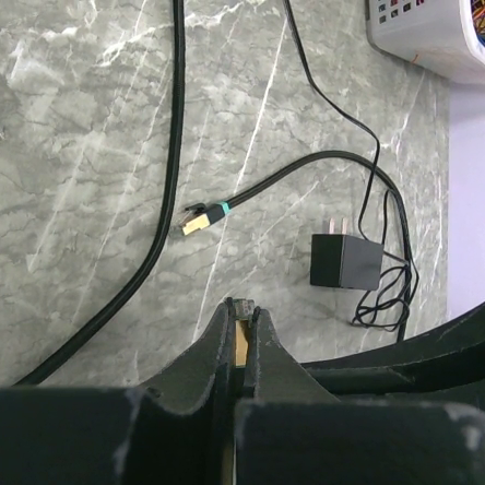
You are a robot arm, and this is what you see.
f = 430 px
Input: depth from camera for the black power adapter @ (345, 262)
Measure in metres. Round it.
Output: Roughly 0.35m.
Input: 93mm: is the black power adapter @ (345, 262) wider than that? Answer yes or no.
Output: No.
